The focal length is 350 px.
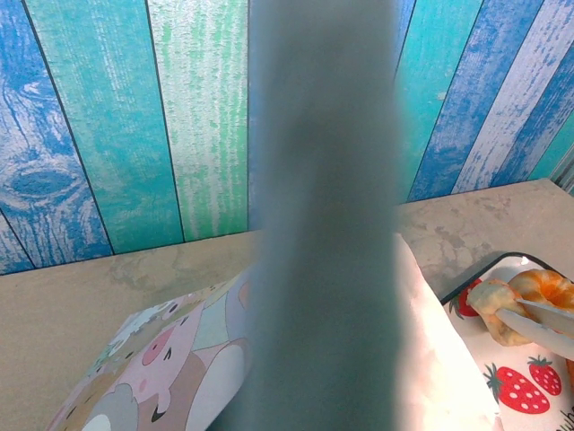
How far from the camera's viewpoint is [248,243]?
1.624 ft

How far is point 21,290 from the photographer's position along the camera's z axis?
409 millimetres

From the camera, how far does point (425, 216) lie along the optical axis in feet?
1.867

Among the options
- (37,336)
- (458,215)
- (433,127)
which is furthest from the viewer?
(458,215)

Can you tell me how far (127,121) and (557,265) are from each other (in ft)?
2.020

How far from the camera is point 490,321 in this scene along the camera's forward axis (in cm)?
35.4

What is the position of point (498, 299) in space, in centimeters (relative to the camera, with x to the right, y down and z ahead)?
(20.7, 8.2, 34.2)

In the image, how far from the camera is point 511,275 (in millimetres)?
472

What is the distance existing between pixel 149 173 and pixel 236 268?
0.161 metres

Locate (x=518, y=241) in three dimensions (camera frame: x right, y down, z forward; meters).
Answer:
(0.361, 0.041, 0.544)

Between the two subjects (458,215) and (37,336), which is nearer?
(37,336)

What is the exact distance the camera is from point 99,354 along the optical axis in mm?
364

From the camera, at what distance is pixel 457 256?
51.1 cm

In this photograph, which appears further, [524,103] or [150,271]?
[524,103]

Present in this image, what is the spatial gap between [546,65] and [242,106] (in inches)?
18.00

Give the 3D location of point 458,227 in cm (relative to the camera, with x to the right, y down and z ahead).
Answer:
(27.2, 1.9, 55.6)

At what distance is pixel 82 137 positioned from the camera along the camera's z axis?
14.55 inches

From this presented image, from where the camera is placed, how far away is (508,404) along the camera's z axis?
1.180 ft

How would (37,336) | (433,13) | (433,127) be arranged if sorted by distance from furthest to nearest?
(433,127)
(433,13)
(37,336)

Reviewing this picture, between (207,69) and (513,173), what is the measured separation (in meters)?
0.601

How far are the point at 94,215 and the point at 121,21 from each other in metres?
0.230

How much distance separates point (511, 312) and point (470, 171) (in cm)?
34.9
